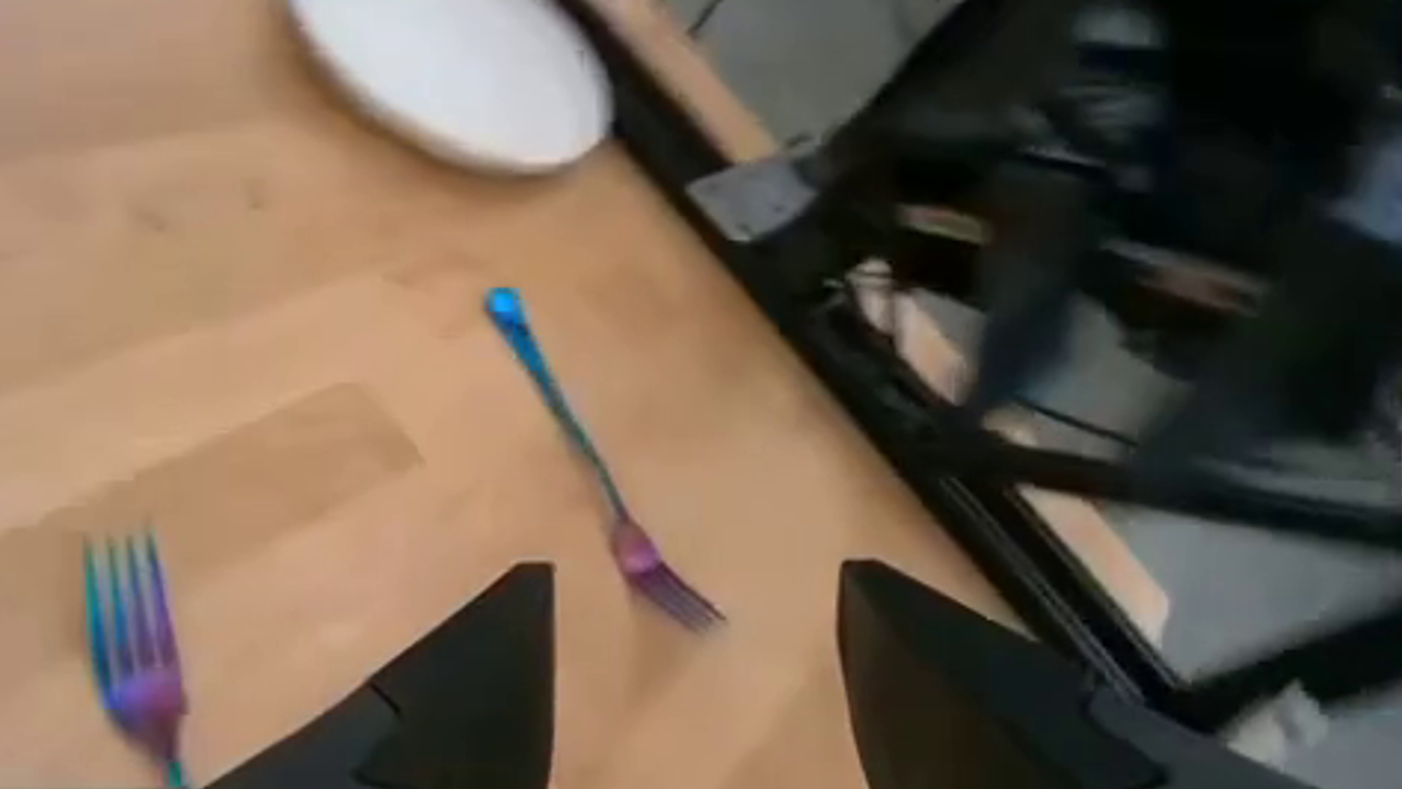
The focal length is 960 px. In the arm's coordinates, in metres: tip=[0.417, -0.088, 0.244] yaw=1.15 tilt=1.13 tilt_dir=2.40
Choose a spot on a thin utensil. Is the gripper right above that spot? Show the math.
Thin utensil: pixel (644, 565)
Where the gripper would land: below the image
Offset right in the image: about 0.160 m
Offset up in the image: about 0.188 m
Image right, in the arm's axes = (cos(yaw), sin(yaw)) = (cos(1.15), sin(1.15)) = (0.408, 0.913)
Image up, in the arm's axes = (-sin(yaw), cos(yaw)) = (-0.913, 0.408)
Move = offset right * image right + offset up * image up = 0.160 * (0.408, 0.913) + 0.188 * (-0.913, 0.408) = (-0.106, 0.223) m
Target = tip + move = (0.417, -0.088) + (-0.106, 0.223) = (0.311, 0.135) m
Length of the move = sqrt((-0.106)^2 + 0.223^2) = 0.247 m
Lined up (within 0.02 m)? 0.247 >= 0.02, so no
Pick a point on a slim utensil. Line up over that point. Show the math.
Slim utensil: pixel (128, 618)
Where the gripper would land: below the image
Offset right in the image: about -0.041 m
Offset up in the image: about 0.100 m
Image right, in the arm's axes = (cos(yaw), sin(yaw)) = (cos(1.15), sin(1.15)) = (0.408, 0.913)
Image up, in the arm's axes = (-sin(yaw), cos(yaw)) = (-0.913, 0.408)
Move = offset right * image right + offset up * image up = -0.041 * (0.408, 0.913) + 0.100 * (-0.913, 0.408) = (-0.108, 0.003) m
Target = tip + move = (0.417, -0.088) + (-0.108, 0.003) = (0.309, -0.085) m
Length of the move = sqrt((-0.108)^2 + 0.003^2) = 0.108 m
Lined up before moving (within 0.02 m)? 0.108 >= 0.02, so no
